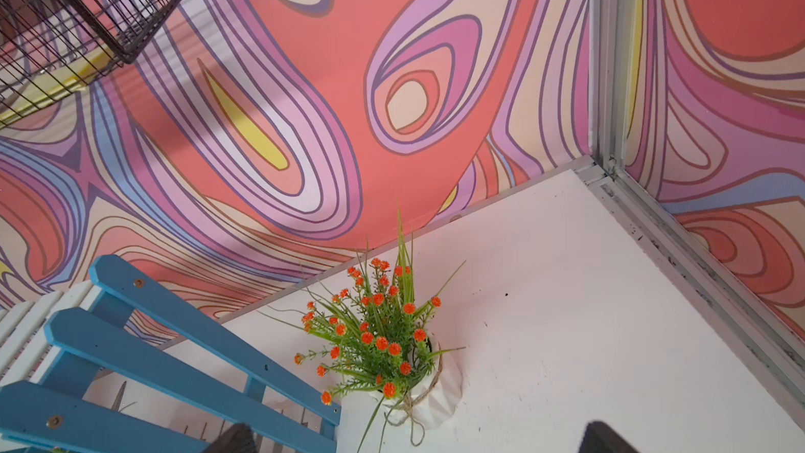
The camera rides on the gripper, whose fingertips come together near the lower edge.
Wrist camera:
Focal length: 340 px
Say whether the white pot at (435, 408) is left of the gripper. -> No.
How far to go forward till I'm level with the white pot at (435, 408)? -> 180 millimetres.
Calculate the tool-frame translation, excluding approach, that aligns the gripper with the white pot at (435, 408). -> Right by 13 millimetres and down by 206 millimetres.
